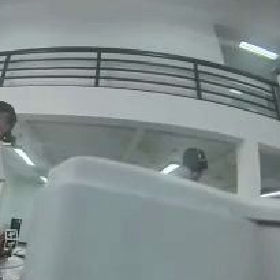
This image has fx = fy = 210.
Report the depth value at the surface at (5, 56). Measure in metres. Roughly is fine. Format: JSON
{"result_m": 2.72}
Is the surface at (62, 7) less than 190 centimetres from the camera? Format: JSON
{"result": false}
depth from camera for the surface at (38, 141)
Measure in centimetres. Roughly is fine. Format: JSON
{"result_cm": 330}
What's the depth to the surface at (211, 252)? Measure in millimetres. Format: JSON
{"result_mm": 75}
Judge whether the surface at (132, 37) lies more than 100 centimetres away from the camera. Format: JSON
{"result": true}
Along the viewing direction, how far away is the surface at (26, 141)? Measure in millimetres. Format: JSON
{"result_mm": 3307}
